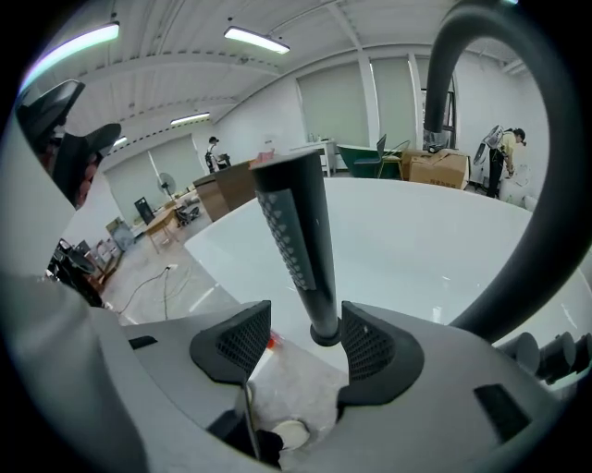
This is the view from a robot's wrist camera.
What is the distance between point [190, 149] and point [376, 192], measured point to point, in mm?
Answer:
6584 mm or so.
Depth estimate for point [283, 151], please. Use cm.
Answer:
372.1 cm.
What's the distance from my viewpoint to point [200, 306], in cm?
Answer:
Maybe 84.7 cm.
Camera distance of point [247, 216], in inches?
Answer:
Approximately 21.7 in.
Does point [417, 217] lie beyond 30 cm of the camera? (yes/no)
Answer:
yes
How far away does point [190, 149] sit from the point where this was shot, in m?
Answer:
About 4.081 m.
